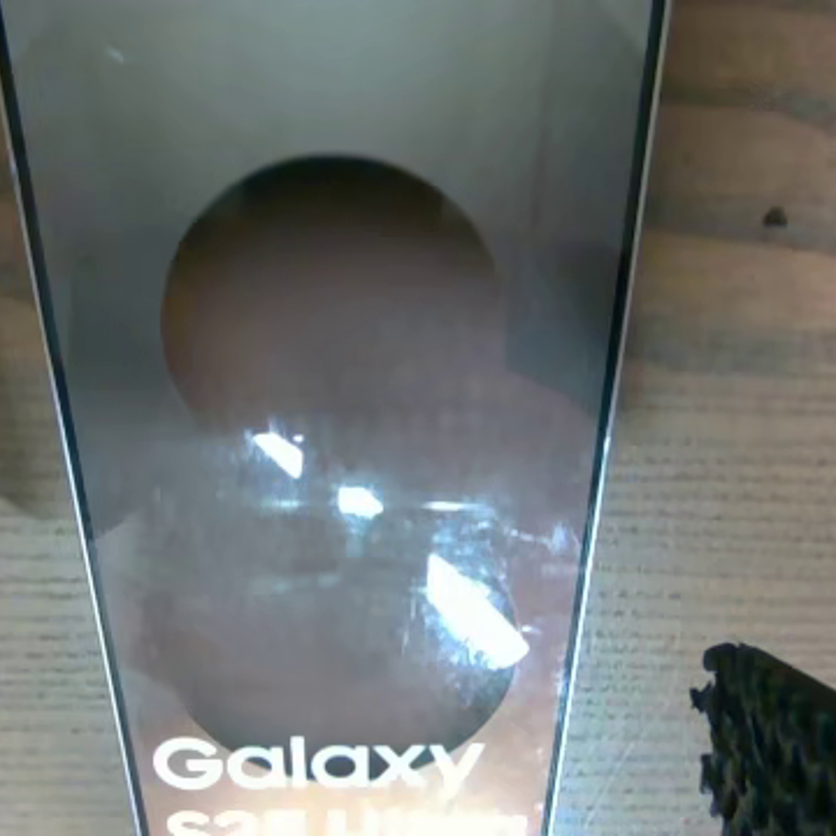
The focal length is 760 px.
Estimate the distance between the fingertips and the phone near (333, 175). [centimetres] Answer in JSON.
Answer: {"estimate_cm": 6.4}
